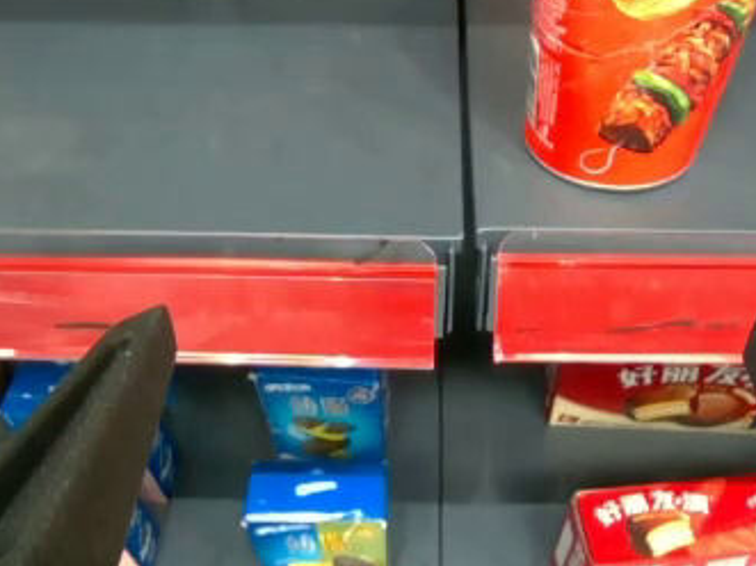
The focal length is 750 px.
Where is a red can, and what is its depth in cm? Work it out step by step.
Pixel: (633, 62)
Endpoints: (534, 59), (730, 71)
Apparent span = sqrt((730 - 534)**2 + (71 - 59)**2) = 196 px
Actual span ~ 6.2 cm
Depth = focal length * actual span / apparent span = 750 * 6.2 / 196 = 23.7 cm
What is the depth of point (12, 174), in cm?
28.1
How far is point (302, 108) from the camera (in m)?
0.299
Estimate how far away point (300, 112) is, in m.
0.297
